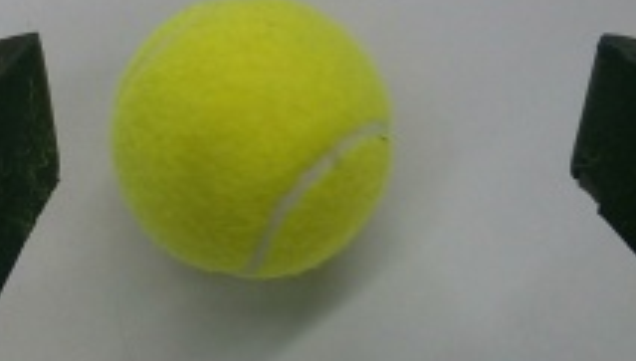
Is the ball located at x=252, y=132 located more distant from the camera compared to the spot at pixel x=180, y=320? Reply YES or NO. NO
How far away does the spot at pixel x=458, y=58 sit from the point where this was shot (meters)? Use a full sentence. Along the camera's viewing axis, the spot at pixel x=458, y=58 is 0.200 m out.
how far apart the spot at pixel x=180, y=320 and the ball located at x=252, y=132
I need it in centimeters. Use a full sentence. The real-world distance between the spot at pixel x=180, y=320 and the ball located at x=252, y=132 is approximately 6.7 cm.
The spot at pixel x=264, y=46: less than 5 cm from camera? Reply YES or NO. NO
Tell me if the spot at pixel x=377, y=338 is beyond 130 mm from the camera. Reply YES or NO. YES
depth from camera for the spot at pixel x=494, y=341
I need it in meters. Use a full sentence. Along the camera's viewing axis, the spot at pixel x=494, y=341 is 0.170 m out.
